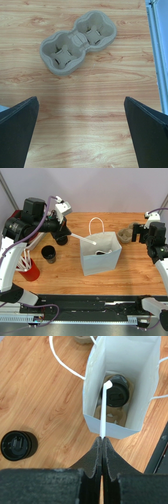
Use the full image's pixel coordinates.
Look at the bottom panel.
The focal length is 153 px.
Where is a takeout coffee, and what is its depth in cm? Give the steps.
Position in the image: (18, 445)
Edge pixels: (19, 430), (19, 460)
Size in pixels = 460 - 430 = 30 px
Real size ~ 8.6 cm
Distance = focal length * real size / size in pixels = 153 * 8.6 / 30 = 43.9 cm
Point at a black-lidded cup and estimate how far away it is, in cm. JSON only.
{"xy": [117, 392], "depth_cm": 44.9}
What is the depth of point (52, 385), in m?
0.57
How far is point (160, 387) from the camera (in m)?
0.58
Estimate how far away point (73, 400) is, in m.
0.56
